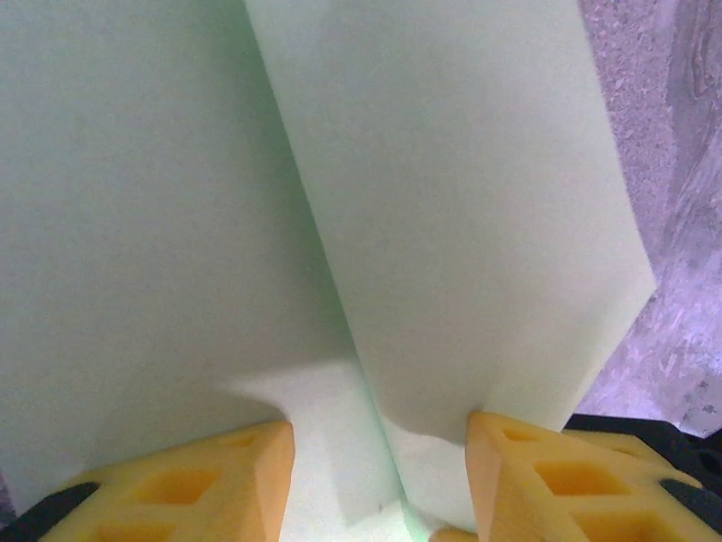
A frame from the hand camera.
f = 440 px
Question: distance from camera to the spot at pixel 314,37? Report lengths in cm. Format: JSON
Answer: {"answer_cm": 6.4}

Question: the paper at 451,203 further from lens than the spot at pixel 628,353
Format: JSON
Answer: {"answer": false}

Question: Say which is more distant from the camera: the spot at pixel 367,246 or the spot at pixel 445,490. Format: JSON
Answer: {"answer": "spot at pixel 445,490"}

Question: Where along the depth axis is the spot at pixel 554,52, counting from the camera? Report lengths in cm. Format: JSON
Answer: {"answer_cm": 9.2}

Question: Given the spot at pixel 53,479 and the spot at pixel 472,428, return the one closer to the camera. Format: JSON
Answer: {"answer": "spot at pixel 53,479"}

